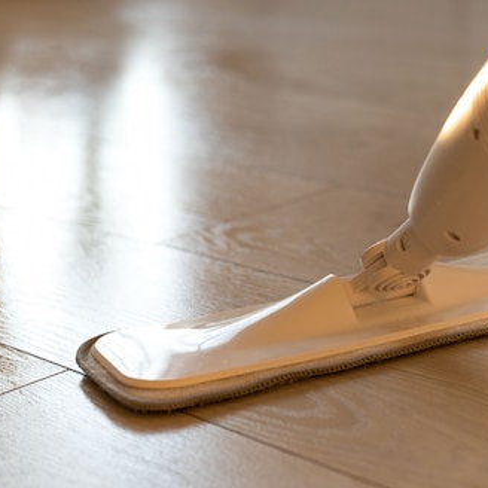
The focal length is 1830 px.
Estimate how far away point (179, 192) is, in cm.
166.1
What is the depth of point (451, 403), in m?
1.153
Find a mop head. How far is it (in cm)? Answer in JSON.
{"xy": [363, 326], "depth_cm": 123.0}
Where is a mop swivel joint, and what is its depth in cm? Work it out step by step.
Position in the image: (384, 275)
Edges: (362, 267), (415, 289)
Size in pixels = √((415 - 362)² + (289 - 267)²) = 57 px
Physical size ≈ 3.9 cm
Depth = focal length × physical size / size in pixels = 1830 × 3.9 / 57 = 125.2 cm
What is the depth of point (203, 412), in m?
1.143
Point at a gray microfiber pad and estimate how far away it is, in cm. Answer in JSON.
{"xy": [363, 353], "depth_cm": 120.3}
